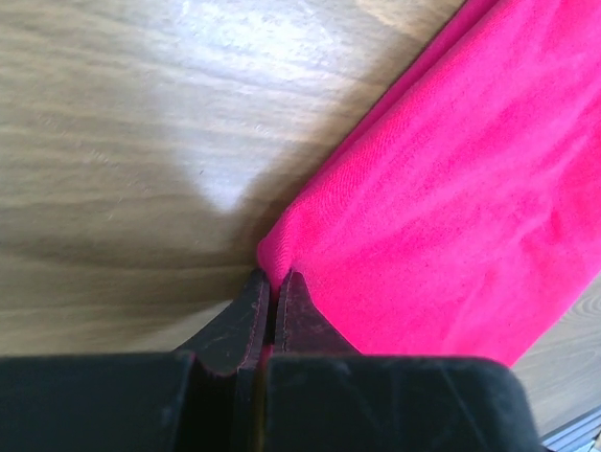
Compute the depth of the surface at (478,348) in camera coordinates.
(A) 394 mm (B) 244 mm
B
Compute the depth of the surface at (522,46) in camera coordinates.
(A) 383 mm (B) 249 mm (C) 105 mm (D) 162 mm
D
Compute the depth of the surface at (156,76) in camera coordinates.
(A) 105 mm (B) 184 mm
A
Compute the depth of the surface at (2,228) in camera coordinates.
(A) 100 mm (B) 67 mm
A
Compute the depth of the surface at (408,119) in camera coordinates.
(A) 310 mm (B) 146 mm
B
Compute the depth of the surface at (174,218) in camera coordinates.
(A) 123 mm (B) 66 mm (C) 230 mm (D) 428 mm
A
